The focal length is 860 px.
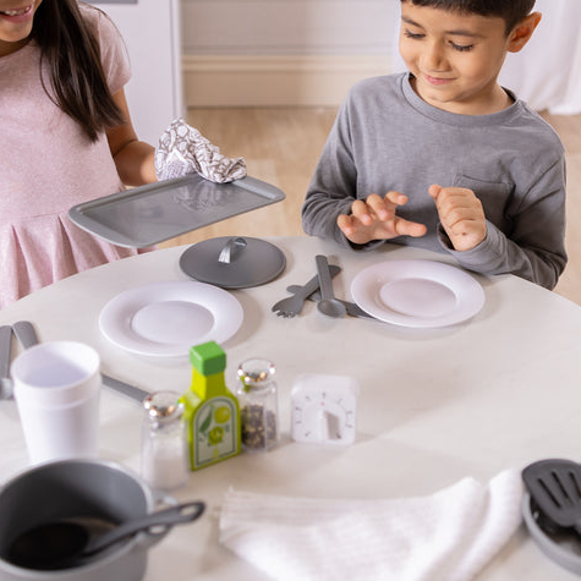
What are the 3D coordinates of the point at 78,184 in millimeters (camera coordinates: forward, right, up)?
(1396, -346, 174)

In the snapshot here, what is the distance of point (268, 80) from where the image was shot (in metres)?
3.48

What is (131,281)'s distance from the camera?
1.10 m

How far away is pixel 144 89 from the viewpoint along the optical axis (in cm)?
285

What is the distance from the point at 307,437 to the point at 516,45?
733mm

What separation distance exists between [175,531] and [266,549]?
89 millimetres

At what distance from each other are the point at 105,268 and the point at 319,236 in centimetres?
31

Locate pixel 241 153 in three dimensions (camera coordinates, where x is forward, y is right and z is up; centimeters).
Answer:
(310, -18, 50)

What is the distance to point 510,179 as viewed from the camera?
4.21ft

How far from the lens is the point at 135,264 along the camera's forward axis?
1.14m

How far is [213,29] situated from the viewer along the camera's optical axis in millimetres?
3359

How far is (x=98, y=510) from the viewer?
0.70 metres

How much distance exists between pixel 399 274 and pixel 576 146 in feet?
7.92

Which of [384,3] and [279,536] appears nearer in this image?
[279,536]

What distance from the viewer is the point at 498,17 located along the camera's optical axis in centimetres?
116

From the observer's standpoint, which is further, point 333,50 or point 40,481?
point 333,50

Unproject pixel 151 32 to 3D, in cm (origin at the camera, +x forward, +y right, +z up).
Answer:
(276, -46, 84)

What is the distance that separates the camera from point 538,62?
11.1 ft

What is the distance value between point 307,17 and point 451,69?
232 centimetres

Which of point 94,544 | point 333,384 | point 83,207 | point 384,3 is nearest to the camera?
point 94,544

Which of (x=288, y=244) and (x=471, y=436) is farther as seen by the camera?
(x=288, y=244)

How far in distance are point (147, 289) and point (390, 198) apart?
33cm

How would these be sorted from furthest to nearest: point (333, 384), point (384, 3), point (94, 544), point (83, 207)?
1. point (384, 3)
2. point (83, 207)
3. point (333, 384)
4. point (94, 544)
